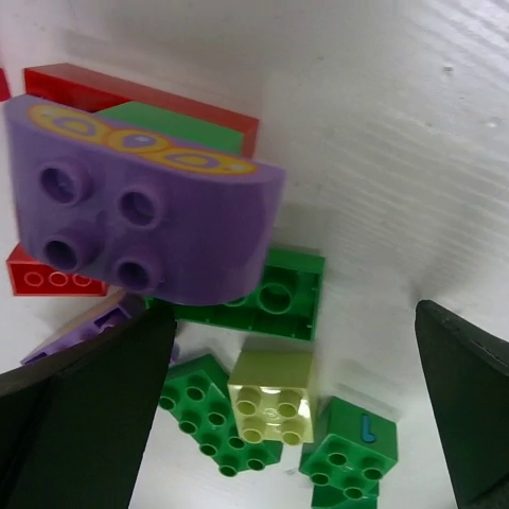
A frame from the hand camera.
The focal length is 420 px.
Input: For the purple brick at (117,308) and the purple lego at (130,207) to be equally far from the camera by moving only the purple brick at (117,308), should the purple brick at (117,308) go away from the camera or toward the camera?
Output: Toward the camera
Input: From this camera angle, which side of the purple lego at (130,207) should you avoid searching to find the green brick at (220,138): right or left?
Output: Left
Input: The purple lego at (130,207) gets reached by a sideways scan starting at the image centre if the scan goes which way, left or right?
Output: Left
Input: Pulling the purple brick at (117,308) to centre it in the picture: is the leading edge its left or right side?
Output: Right
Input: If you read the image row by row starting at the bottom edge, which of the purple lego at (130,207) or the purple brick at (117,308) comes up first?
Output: The purple brick
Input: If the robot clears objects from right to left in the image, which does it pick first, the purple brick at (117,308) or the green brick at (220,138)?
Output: The green brick
